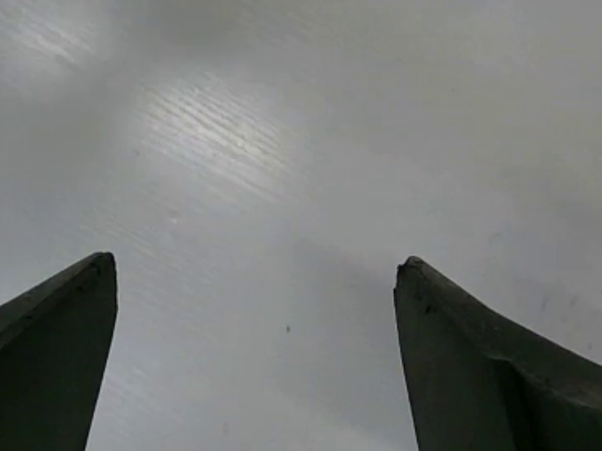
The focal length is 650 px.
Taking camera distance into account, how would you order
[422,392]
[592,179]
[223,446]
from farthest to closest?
[223,446] > [592,179] > [422,392]

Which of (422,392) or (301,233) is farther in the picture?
(301,233)

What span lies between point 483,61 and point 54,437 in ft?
0.844

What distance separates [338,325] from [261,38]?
145 millimetres

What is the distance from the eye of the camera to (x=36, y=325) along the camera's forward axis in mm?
101

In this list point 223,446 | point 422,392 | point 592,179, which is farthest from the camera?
point 223,446

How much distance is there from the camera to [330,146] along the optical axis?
31.1 cm

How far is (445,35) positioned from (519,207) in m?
0.089

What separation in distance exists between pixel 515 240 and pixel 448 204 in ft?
0.116

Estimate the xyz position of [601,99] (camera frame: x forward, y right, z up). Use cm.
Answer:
(29.9, 13.9, 5.9)

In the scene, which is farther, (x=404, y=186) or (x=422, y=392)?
(x=404, y=186)

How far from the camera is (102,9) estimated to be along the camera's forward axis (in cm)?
31.6

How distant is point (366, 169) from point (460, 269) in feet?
0.213

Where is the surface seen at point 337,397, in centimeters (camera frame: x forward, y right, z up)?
(31.9, 1.7, -8.3)

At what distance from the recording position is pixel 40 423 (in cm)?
10.4

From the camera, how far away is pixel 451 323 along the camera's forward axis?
0.335 feet

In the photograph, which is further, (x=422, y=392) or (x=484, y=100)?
(x=484, y=100)

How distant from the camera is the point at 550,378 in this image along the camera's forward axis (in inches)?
3.18

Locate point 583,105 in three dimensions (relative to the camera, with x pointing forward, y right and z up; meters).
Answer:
(0.300, 0.131, 0.056)

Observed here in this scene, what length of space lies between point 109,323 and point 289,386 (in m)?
0.190

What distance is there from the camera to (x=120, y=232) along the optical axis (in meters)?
0.323

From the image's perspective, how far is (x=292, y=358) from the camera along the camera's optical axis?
320mm

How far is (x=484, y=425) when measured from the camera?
86 millimetres
